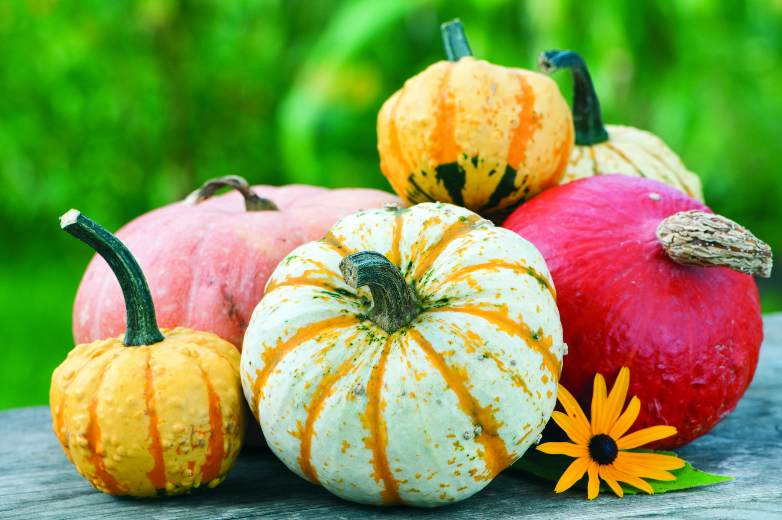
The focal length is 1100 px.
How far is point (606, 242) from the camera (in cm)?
57.9
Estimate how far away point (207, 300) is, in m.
0.62
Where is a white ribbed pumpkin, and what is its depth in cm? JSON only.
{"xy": [412, 370], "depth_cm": 49.4}
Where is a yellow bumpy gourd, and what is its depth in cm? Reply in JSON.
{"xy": [148, 398], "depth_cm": 52.1}
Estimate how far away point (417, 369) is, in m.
0.49
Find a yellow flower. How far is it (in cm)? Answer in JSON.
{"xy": [609, 441], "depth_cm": 54.5}
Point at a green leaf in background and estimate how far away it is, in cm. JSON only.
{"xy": [562, 462], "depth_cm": 56.3}
